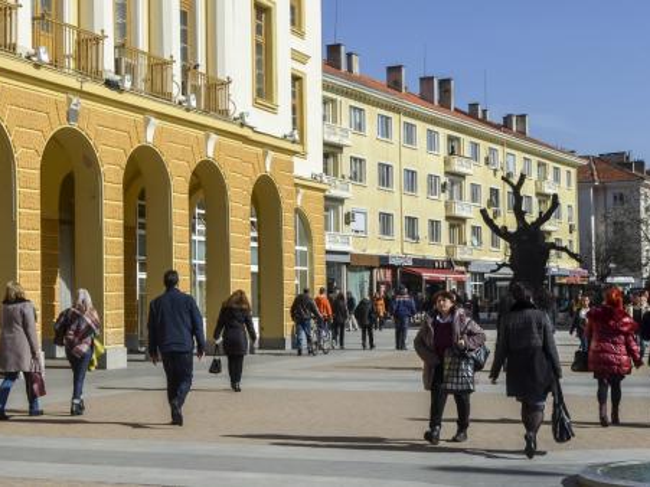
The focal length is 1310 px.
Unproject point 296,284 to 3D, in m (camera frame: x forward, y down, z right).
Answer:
(35.41, 1.11, -0.78)

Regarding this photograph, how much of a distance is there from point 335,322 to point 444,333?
22.7 metres

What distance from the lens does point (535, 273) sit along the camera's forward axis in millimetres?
26207

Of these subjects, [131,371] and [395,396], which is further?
[131,371]

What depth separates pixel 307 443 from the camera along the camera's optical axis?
43.0ft

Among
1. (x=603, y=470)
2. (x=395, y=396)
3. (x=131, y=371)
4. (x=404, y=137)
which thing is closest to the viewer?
(x=603, y=470)

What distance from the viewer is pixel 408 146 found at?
7692cm

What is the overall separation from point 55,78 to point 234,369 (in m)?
6.86

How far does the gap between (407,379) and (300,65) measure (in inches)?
627

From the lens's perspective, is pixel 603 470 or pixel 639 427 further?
pixel 639 427

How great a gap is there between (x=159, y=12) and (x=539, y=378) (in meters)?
18.2

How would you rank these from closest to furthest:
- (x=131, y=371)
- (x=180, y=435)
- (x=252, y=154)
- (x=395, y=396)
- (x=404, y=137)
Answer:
(x=180, y=435) < (x=395, y=396) < (x=131, y=371) < (x=252, y=154) < (x=404, y=137)

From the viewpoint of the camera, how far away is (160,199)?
2778 centimetres

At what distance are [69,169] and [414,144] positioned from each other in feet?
162

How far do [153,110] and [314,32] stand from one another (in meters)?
11.8

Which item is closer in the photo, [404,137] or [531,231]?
[531,231]

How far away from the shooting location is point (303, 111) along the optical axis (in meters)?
36.9

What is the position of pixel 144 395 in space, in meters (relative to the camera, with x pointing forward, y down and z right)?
(19.24, 2.24, -2.65)

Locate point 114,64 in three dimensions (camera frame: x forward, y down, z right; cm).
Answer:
(2643, -363, -426)

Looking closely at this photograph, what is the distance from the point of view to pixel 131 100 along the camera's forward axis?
26.0 metres

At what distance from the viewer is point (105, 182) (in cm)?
2528

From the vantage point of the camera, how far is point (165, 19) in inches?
1112

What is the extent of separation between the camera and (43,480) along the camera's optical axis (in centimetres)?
1041
